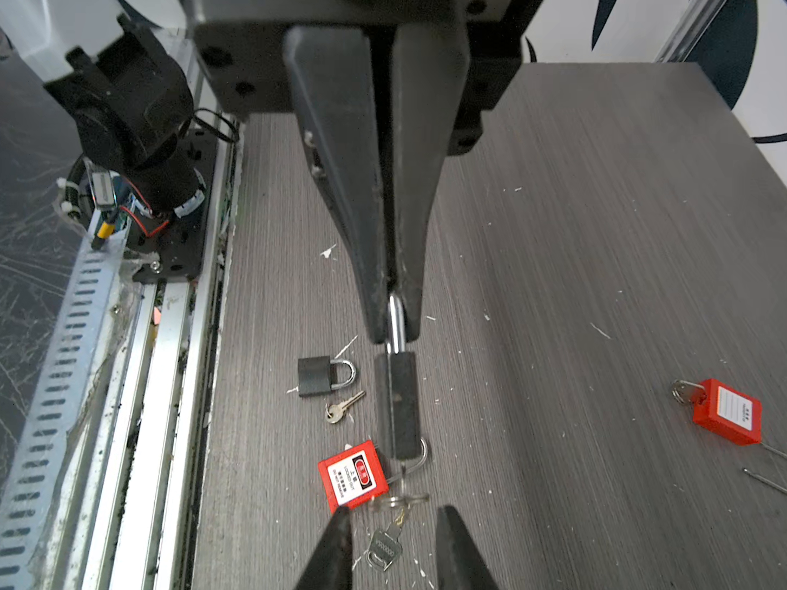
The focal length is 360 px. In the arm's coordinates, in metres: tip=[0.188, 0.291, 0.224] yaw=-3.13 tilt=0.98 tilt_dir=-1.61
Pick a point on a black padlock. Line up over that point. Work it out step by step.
Black padlock: at (400, 402)
Going straight down, the gripper lands at: (373, 531)
Offset right in the picture ≈ 0.001 m
Offset up in the picture ≈ 0.027 m
Picture right, in the arm's axes = (cos(yaw), sin(yaw)) = (cos(-3.13), sin(-3.13)) = (-1.000, -0.012)
Picture up, in the arm's axes = (-sin(yaw), cos(yaw)) = (0.012, -1.000)
Move = offset right · picture right + offset up · picture up = 0.001 · (-1.000, -0.012) + 0.027 · (0.012, -1.000) = (-0.001, -0.027) m
Target = tip + move = (0.188, 0.291) + (-0.001, -0.027) = (0.187, 0.264) m
Distance to move = √((-0.001)² + (-0.027)²) = 0.027 m
Lined up already (within 0.02 m)? 0.027 ≥ 0.02, so no
